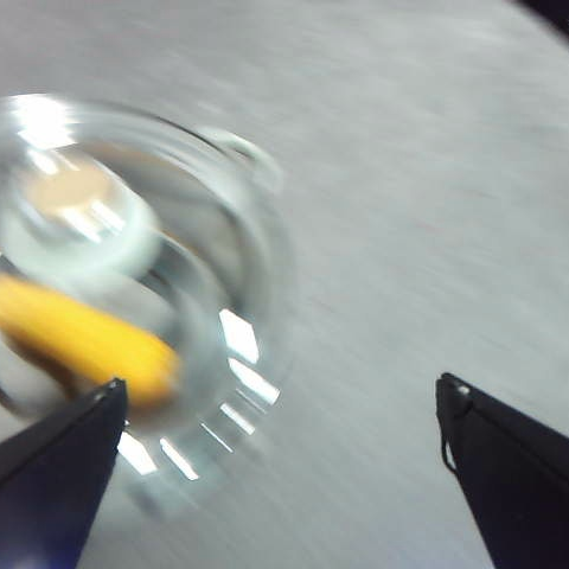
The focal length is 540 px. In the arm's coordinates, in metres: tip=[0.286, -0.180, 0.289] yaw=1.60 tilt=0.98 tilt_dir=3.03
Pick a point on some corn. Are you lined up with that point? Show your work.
Corn: pixel (78, 339)
Where the gripper would land if lowered vertically: (199, 561)
Offset right in the picture ≈ -0.087 m
Offset up in the picture ≈ 0.105 m
Picture right, in the arm's axes = (cos(yaw), sin(yaw)) = (cos(1.60), sin(1.60)) = (-0.029, 1.000)
Picture up, in the arm's axes = (-sin(yaw), cos(yaw)) = (-1.000, -0.029)
Move = offset right × picture right + offset up × picture up = -0.087 × (-0.029, 1.000) + 0.105 × (-1.000, -0.029) = (-0.102, -0.090) m
Target = tip + move = (0.286, -0.180) + (-0.102, -0.090) = (0.184, -0.270) m
Length of the move = √((-0.102)² + (-0.090)²) = 0.136 m
Lined up (within 0.02 m)? 0.136 ≥ 0.02, so no
